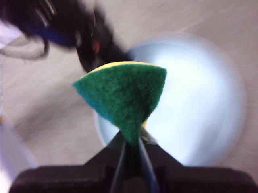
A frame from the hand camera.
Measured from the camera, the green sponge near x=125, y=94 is 10 centimeters away.
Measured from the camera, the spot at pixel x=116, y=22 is 53 centimeters away.
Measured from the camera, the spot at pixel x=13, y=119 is 41 centimeters away.
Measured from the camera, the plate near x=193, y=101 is 33 centimeters away.
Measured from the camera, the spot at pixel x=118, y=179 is 8 centimeters away.
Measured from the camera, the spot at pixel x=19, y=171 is 35 centimeters away.
